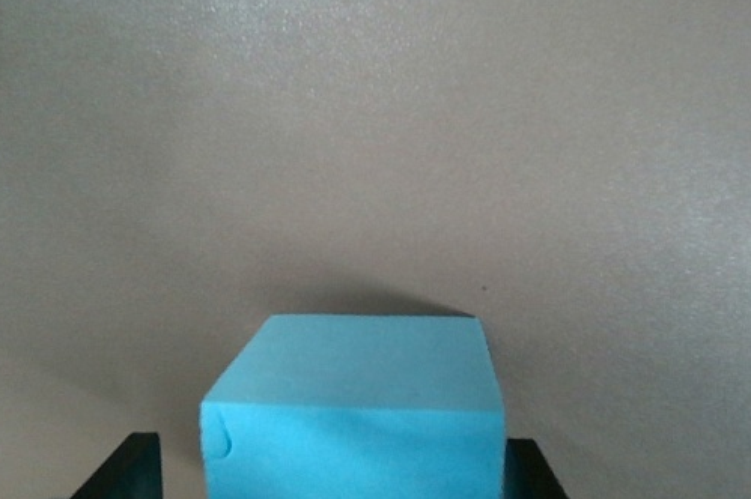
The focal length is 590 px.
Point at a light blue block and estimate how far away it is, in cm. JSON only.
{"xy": [354, 436], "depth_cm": 11.6}
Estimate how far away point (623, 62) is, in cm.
15.5
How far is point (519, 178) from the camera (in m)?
0.163
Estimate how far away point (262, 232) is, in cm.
17.3
